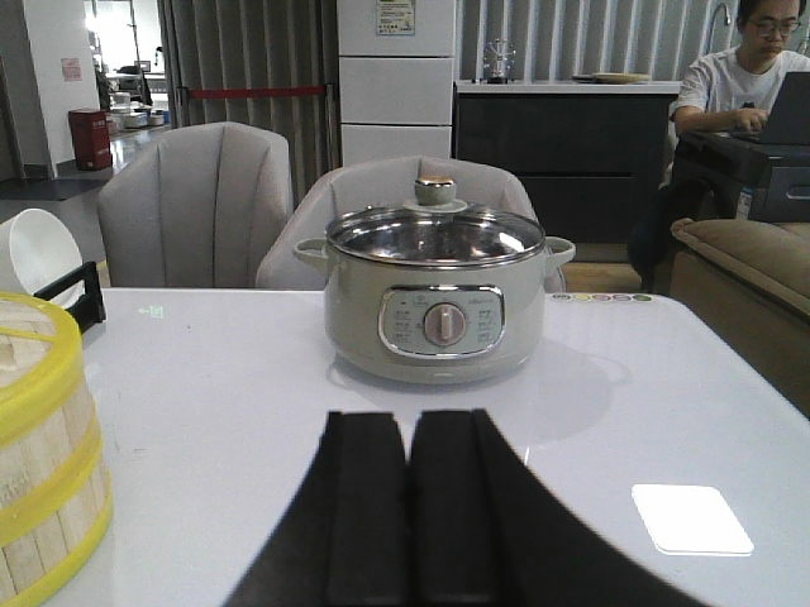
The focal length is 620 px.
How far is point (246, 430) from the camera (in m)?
0.569
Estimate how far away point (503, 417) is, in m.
0.588
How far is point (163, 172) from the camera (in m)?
1.528
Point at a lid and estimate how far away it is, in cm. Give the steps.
Position in the image: (479, 237)
Edges: (327, 236), (543, 236)
Size in pixels = 543 - 327 = 216 px
Real size ~ 22.7 cm
Distance from the camera = focal length * real size / size in pixels = 620 * 22.7 / 216 = 65.2 cm
